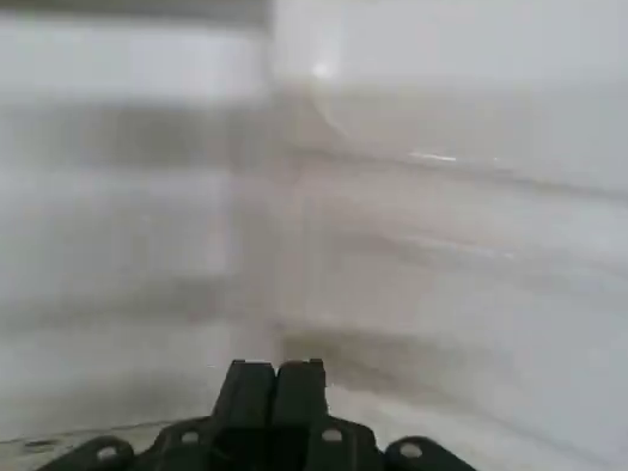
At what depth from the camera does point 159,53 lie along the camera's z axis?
19.3 centimetres

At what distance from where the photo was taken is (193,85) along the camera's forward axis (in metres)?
0.20

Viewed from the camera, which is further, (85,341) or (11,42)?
(85,341)

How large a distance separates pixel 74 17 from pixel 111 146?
0.170ft

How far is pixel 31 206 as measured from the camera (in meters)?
0.20

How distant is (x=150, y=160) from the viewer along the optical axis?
0.21m

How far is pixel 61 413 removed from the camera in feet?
0.77

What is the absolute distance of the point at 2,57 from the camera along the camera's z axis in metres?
0.18

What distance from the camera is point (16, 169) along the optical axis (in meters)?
0.19

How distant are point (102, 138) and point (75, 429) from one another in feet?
0.51

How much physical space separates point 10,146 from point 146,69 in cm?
6.5

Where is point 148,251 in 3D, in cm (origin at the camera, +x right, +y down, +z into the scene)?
(-7.9, 0.8, 22.0)

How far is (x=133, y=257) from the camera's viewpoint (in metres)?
0.22

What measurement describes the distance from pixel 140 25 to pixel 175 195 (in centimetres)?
7.3

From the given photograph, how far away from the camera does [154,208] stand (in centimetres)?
21.4

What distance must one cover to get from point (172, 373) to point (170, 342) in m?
0.02

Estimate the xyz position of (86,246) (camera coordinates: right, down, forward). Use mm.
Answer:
(-105, 5, 211)

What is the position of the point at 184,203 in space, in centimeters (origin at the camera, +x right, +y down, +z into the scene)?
(-6.1, -1.5, 21.7)

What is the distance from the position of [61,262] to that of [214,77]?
0.11 meters
